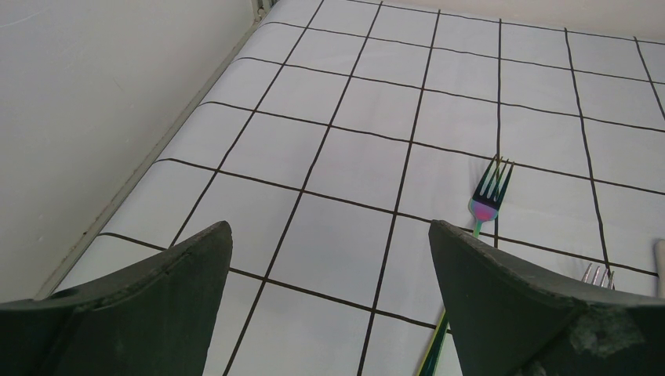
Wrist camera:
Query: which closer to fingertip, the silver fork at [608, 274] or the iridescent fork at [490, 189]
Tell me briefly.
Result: the iridescent fork
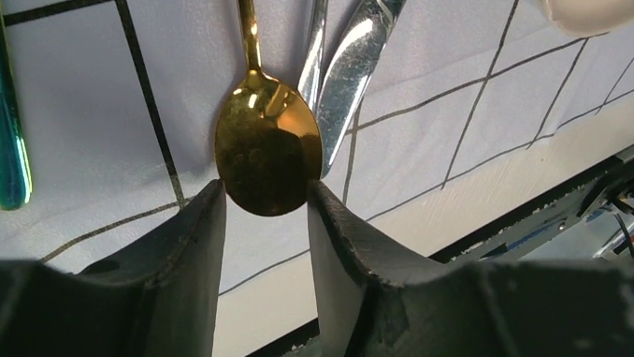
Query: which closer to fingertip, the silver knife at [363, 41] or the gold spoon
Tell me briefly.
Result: the gold spoon
